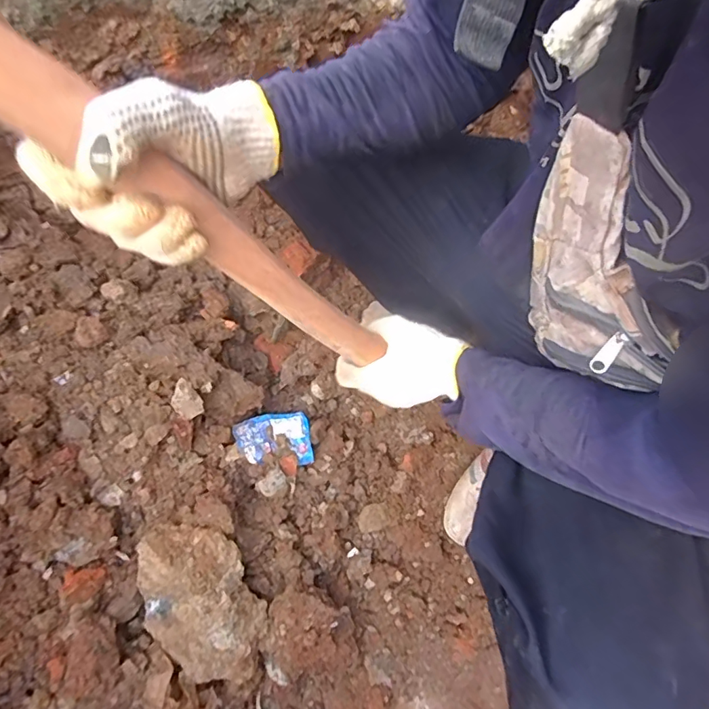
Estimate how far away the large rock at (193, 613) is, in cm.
52.7
